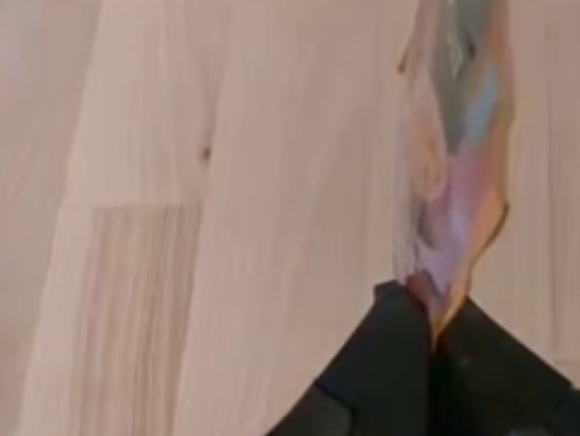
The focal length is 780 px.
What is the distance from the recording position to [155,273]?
0.220m

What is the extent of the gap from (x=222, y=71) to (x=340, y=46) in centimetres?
3.7

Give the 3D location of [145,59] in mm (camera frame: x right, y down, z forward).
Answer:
(-45, -50, 248)

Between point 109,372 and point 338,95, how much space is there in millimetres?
98

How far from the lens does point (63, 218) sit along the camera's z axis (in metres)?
0.236

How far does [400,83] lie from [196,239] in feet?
0.234

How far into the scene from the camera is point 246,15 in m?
0.241

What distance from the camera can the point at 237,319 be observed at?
0.679 feet

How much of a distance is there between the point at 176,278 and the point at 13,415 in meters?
0.058

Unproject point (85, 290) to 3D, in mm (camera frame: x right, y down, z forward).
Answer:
(-57, 20, 225)

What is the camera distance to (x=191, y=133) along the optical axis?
23.2 centimetres

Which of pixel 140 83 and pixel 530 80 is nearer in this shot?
pixel 530 80

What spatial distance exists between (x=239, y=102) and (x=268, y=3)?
3.4cm

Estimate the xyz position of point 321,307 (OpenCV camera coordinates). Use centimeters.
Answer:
(0.8, 2.3, 20.0)

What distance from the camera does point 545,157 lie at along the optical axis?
0.640 feet

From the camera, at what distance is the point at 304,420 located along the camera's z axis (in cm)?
6.7

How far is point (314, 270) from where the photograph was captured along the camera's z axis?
0.204 m

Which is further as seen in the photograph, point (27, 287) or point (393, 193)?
point (27, 287)

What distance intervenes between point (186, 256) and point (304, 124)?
0.049m

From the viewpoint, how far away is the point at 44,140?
0.249 m
